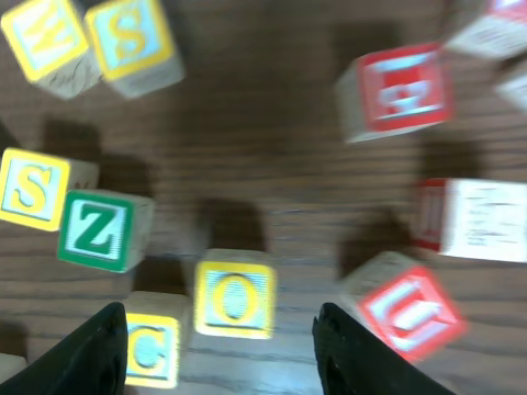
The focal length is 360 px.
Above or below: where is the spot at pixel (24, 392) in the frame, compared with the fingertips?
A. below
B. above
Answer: A
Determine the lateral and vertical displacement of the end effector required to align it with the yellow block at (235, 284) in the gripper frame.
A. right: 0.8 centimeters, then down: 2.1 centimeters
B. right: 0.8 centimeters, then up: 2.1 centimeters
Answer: A
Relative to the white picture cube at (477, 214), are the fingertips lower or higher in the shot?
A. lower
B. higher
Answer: A
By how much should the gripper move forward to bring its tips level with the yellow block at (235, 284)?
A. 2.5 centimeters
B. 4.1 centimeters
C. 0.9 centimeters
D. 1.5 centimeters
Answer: B
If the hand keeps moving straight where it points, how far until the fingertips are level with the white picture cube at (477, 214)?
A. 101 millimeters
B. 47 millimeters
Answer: B
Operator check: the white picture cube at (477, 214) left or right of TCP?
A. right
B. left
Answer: A
